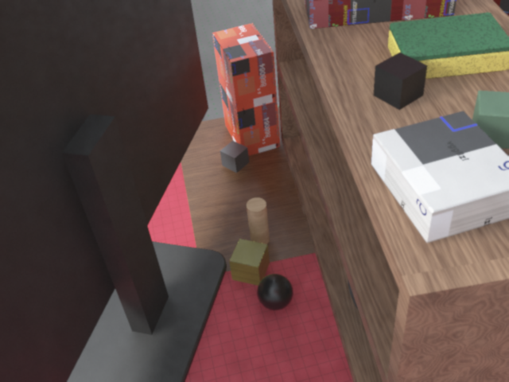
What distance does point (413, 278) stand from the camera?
1.254 ft

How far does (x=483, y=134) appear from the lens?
432 millimetres

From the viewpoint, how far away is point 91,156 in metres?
0.51

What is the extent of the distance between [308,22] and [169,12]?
0.560 feet

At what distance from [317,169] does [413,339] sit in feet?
0.94

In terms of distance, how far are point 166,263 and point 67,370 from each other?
0.22 m

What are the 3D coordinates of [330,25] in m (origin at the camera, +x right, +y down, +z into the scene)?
(0.078, -0.169, 0.619)

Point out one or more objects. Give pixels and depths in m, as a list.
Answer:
- box [444,174]: 0.405 m
- ball [274,292]: 0.687 m

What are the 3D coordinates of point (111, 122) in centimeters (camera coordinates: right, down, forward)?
(-12.8, -6.2, 53.9)

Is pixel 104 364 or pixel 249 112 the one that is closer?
pixel 104 364

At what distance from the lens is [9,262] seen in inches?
18.22

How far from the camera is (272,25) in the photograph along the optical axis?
3137mm

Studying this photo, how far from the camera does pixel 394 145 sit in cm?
43.1

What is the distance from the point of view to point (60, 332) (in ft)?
1.79

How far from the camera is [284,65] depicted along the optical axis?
823mm

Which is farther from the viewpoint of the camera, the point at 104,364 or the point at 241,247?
the point at 241,247

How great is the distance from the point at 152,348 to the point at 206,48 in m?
2.50

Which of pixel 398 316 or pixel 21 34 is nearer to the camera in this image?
pixel 398 316
